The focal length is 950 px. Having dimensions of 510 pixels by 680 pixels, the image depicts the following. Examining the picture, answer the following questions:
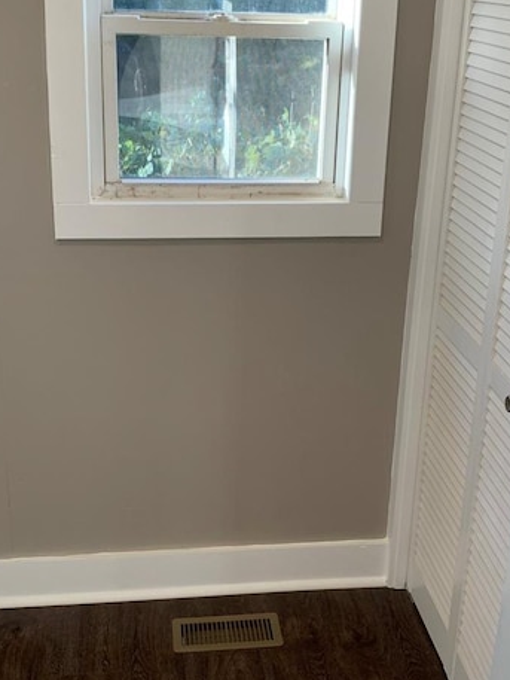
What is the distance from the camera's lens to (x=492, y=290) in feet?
6.84

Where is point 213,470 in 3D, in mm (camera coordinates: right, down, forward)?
(-116, 366, 2664)

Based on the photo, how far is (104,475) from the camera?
2629 millimetres

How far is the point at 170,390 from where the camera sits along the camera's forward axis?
2.56 m

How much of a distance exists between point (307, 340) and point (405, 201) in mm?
450

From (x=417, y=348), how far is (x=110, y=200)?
91cm

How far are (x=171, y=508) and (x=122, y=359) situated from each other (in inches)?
18.5

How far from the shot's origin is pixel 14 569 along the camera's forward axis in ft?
8.75

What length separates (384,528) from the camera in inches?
111

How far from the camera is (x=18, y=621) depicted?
8.67ft

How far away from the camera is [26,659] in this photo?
2.49 m

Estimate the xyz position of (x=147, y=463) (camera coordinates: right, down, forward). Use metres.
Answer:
(-0.30, 0.34, 2.63)

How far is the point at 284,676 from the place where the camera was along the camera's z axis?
2459 millimetres

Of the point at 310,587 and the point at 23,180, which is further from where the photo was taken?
the point at 310,587

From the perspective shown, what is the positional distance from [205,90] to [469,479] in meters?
1.15

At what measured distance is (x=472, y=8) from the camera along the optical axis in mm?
2225

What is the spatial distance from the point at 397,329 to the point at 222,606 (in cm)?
93

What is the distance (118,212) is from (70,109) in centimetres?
27

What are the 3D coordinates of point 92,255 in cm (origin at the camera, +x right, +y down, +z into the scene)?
(-41, -21, 241)
